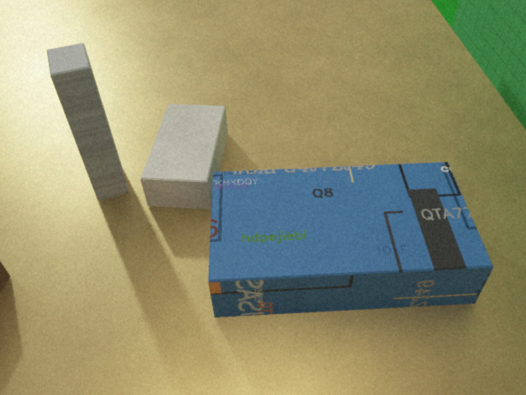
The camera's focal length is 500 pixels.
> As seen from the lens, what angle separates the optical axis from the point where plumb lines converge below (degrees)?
43 deg.
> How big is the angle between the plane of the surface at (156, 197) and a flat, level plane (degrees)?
90 deg.
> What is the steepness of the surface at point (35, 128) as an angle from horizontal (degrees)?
0 deg.
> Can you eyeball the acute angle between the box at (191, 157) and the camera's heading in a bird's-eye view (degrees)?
7 deg.
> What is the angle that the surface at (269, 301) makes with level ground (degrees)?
90 deg.
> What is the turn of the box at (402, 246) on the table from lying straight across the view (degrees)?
2 deg.
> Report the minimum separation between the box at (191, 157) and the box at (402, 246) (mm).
5 millimeters.
